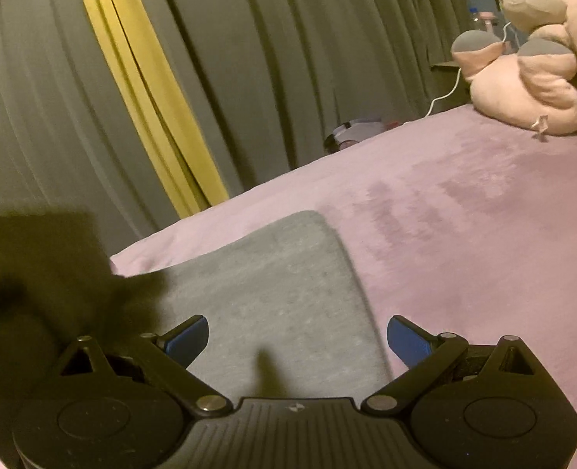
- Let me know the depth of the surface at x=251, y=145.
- 123.5 cm.
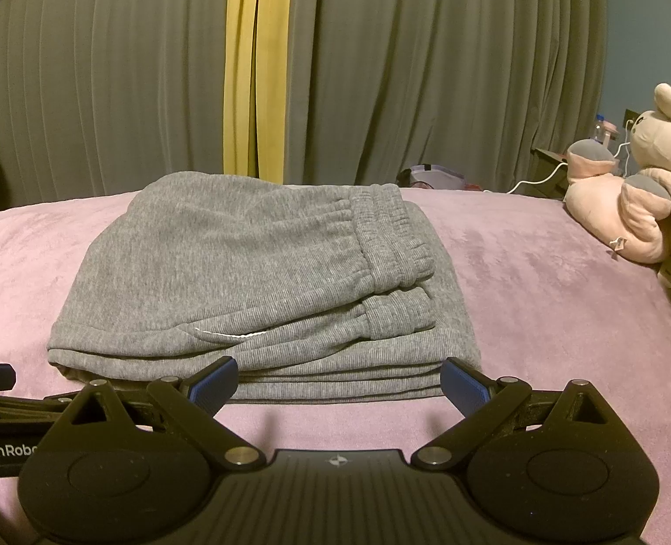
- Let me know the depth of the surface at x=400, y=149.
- 135.5 cm.
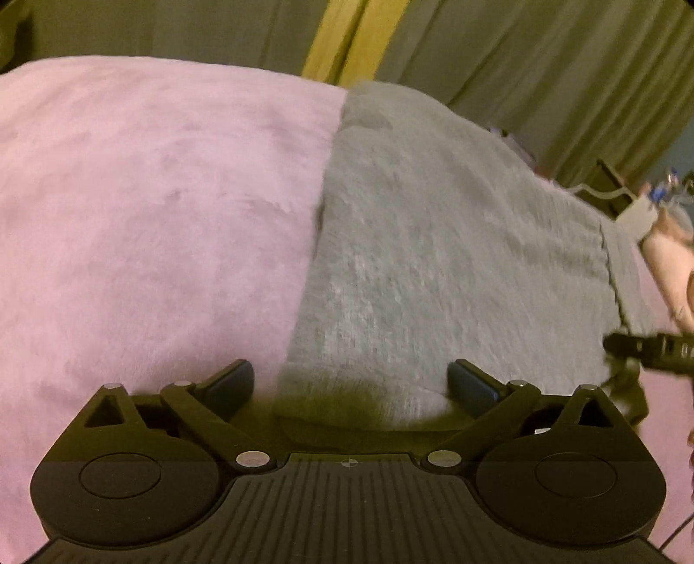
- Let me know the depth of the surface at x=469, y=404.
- 12.1 cm.
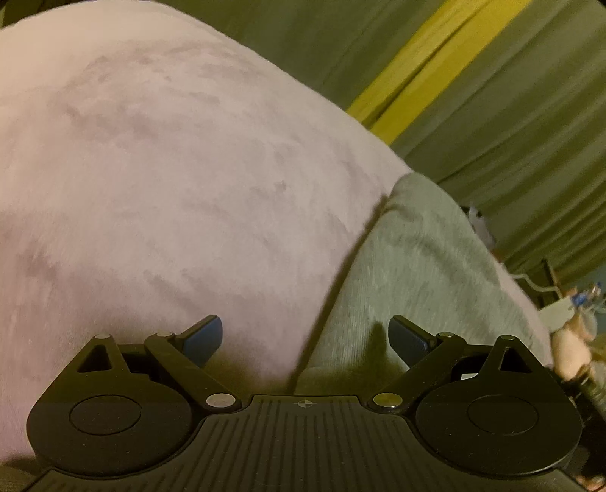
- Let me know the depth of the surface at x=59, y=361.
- 12.4 cm.
